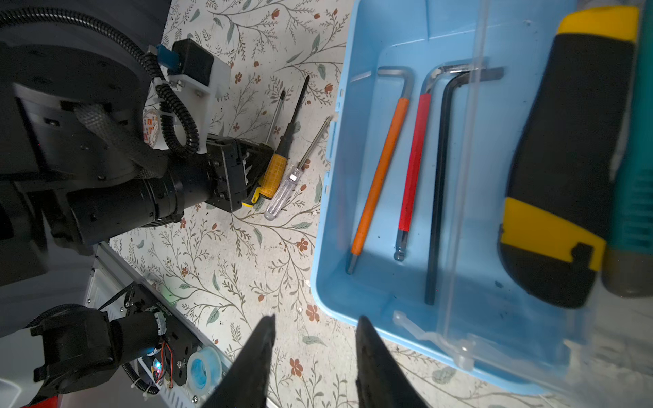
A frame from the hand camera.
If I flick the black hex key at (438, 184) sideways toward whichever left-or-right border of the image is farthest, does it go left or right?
left

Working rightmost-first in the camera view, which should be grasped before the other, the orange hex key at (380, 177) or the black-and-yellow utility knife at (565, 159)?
the black-and-yellow utility knife

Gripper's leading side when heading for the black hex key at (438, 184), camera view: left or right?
right

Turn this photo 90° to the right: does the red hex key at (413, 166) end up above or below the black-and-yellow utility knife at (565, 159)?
above

